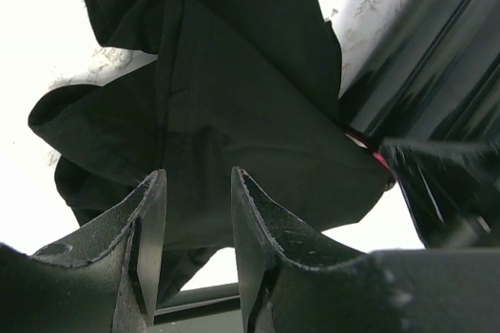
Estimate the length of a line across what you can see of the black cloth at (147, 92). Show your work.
Actual size ≈ 24.1 cm
Opposite edges: (31, 128), (333, 35)
Size in the image = √((333 - 31)² + (128 - 35)²) = 316 px
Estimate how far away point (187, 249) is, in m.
0.344
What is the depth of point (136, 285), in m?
0.084
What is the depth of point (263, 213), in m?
0.100
